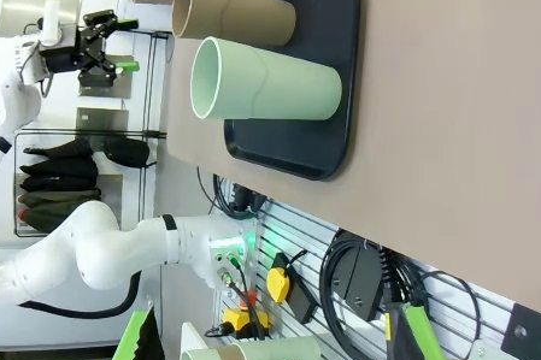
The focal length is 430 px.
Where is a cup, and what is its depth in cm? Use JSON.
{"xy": [239, 81], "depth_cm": 42.0}
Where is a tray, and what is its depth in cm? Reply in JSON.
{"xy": [306, 149], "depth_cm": 56.3}
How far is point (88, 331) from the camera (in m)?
4.179
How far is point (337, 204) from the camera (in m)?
0.508
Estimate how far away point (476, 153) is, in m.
0.338
